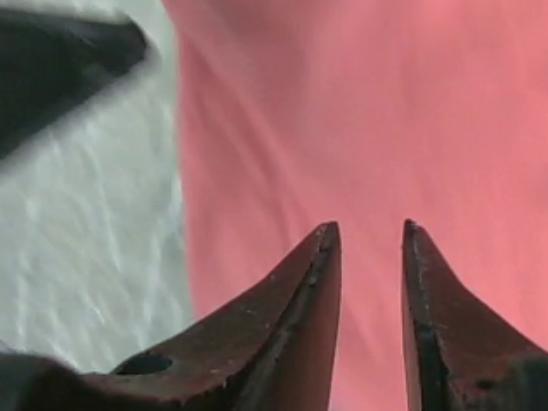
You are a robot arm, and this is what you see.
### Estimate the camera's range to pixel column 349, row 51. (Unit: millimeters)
236 mm

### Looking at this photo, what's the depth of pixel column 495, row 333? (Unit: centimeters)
8.5 cm

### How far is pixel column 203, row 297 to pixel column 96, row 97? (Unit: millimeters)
147 mm

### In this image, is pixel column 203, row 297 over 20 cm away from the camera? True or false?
true

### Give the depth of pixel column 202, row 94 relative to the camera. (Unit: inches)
12.0 in

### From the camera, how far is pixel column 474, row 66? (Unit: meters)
0.205 m

